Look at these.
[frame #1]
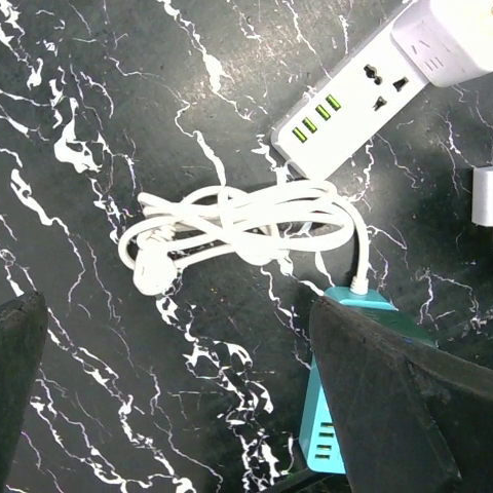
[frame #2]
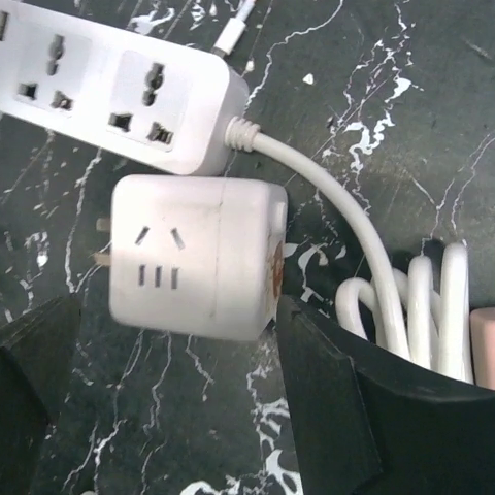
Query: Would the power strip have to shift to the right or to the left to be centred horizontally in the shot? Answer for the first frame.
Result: Left
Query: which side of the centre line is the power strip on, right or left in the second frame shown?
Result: Left
